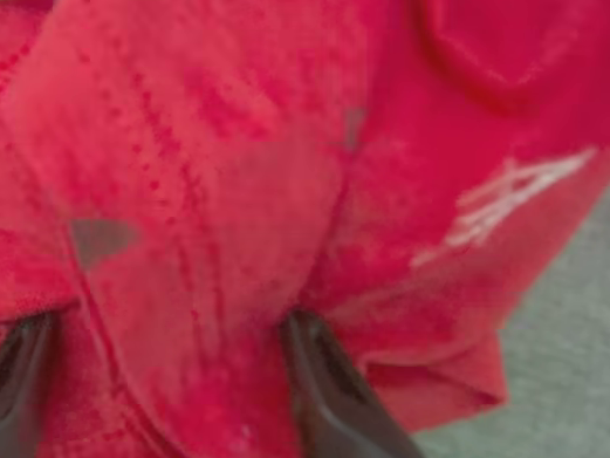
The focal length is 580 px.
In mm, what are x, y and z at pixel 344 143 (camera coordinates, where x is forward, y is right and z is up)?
(91, 5, 13)

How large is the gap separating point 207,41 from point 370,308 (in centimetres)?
4.9

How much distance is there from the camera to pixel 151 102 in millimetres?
76

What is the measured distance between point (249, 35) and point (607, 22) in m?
0.057

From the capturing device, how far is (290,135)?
84 millimetres

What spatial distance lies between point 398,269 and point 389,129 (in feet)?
0.074

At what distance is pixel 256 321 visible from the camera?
0.292 ft

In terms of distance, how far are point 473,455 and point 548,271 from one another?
0.113 ft

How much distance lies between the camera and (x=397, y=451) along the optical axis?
3.03 inches

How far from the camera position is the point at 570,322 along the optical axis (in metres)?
0.110

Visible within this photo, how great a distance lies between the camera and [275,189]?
0.084m

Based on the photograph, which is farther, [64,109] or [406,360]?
[406,360]

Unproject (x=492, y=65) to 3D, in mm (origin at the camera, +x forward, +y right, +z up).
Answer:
(102, 28, 25)

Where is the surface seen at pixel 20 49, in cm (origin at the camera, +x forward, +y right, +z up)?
(8.5, -4.4, 2.9)

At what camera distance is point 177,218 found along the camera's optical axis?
0.251 feet

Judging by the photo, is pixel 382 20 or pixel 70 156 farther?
pixel 382 20

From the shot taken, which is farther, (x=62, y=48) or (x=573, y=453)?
(x=573, y=453)

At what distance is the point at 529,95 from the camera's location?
4.03 inches

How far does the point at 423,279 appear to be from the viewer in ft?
0.318

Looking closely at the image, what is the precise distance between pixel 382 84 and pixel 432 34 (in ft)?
0.037

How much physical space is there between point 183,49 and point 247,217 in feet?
0.079
